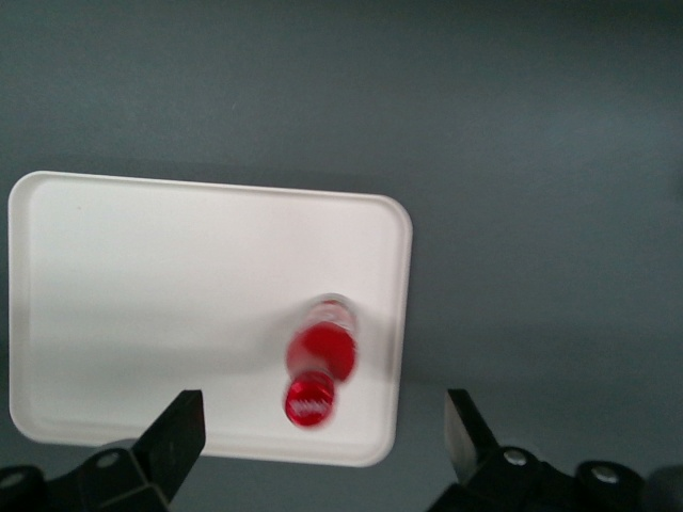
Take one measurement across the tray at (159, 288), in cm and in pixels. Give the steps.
Physical size ~ 38.7 cm
Edges: (8, 305), (403, 333)
Apparent size = sqrt((403 - 8)**2 + (333 - 305)**2) = 396 px
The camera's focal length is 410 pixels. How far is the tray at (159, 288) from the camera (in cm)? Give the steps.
Distance = focal length * physical size / apparent size = 410 * 38.7 / 396 = 40.1 cm
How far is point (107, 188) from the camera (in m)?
0.388
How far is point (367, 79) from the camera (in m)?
0.379
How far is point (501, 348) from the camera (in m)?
0.404
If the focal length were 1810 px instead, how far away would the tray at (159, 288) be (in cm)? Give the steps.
Distance = focal length * physical size / apparent size = 1810 * 38.7 / 396 = 176.9 cm
